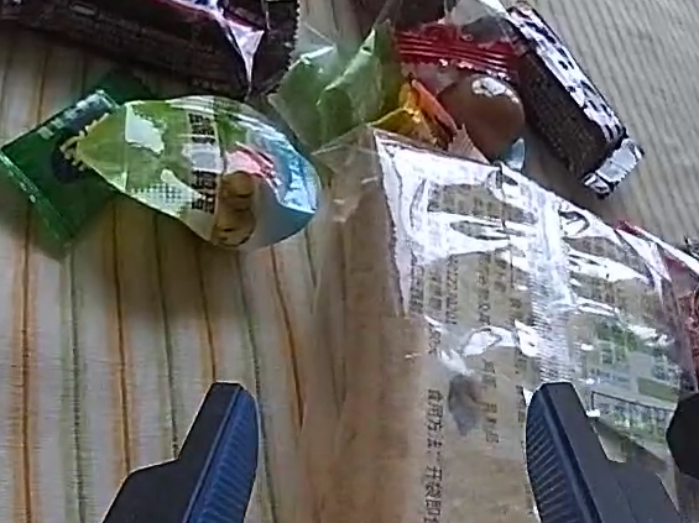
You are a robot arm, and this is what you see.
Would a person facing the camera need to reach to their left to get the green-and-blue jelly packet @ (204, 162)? no
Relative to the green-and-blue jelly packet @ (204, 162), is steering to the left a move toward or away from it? toward
